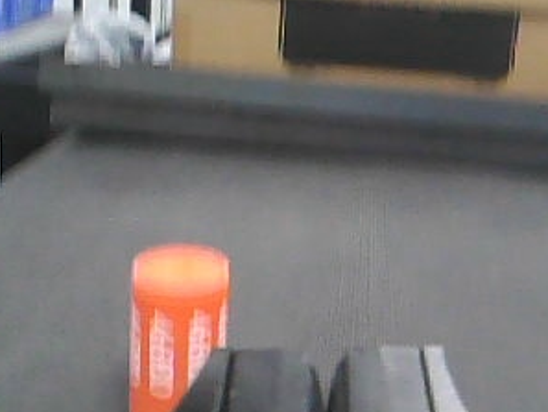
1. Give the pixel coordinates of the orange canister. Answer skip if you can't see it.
(179, 340)
